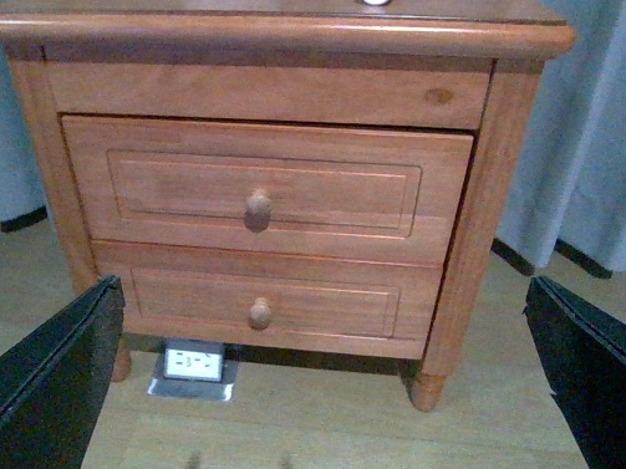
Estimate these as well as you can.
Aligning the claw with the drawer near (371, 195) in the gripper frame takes 7.5 cm to the right and 17.4 cm down.
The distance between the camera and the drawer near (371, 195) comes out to 46.7 cm.
